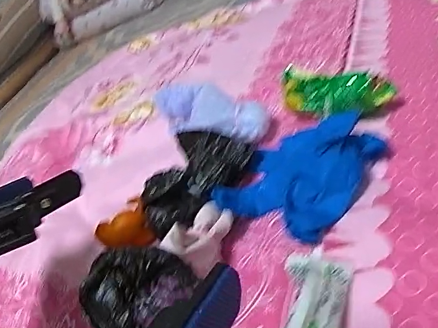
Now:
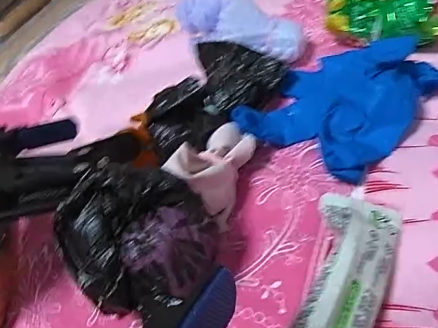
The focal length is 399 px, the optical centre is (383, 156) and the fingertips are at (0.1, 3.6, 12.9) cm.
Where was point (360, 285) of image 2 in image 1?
[317, 324]
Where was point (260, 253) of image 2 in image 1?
[243, 307]
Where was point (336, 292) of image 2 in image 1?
out of view
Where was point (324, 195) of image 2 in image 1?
[289, 256]
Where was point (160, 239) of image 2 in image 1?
[163, 301]
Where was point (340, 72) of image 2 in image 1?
[296, 150]
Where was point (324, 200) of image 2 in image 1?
[289, 260]
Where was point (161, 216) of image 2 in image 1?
[161, 283]
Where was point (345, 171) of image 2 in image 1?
[304, 235]
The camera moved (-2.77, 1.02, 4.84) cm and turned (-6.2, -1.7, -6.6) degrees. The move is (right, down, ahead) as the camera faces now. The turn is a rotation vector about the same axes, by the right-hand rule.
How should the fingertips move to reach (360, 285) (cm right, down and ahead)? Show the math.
In image 1: (317, 324)
Lens distortion: too large to triangulate
Depth ≈ 14.8 cm
Right of the camera ≈ -0.9 cm
Down from the camera ≈ 5.0 cm
From the fingertips = (right, down, depth) - fingertips = (-0.9, 5.0, 14.8) - (0.1, 3.6, 12.9) = (-1.0, 1.4, 1.9) cm
Between the fingers? maybe
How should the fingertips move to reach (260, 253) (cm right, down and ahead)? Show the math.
In image 1: (243, 307)
Lens distortion: too large to triangulate
Depth ≈ 18.7 cm
Right of the camera ≈ -6.1 cm
Down from the camera ≈ 4.8 cm
From the fingertips = (right, down, depth) - fingertips = (-6.1, 4.8, 18.7) - (0.1, 3.6, 12.9) = (-6.2, 1.2, 5.8) cm
Between the fingers? no
